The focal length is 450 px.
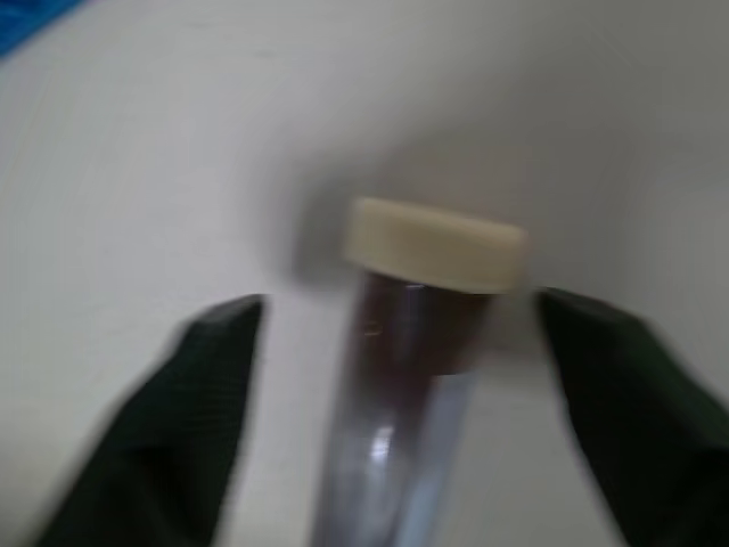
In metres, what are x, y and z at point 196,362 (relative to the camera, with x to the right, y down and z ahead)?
(-0.025, 0.014, 0.068)

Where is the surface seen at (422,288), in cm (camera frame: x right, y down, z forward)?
(1.1, 0.3, 8.5)

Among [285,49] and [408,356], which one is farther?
[285,49]

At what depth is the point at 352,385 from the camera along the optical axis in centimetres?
9.3

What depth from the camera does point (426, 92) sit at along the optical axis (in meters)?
0.10

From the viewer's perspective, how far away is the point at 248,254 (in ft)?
0.39

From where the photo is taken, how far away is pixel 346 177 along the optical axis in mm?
109

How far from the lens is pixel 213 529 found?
71mm

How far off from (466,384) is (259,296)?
47mm

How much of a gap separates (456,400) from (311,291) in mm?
44

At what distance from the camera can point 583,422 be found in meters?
0.08

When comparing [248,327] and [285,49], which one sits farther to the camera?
[285,49]

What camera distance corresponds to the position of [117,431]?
2.40 inches

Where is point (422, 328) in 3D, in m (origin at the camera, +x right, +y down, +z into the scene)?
(0.012, 0.011, 0.087)

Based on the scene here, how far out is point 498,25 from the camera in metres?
0.10

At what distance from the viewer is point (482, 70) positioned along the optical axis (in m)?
0.10

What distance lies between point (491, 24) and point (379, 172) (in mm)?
39

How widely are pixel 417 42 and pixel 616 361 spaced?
0.251ft

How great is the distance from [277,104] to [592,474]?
10.4cm

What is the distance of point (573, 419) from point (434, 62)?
79mm
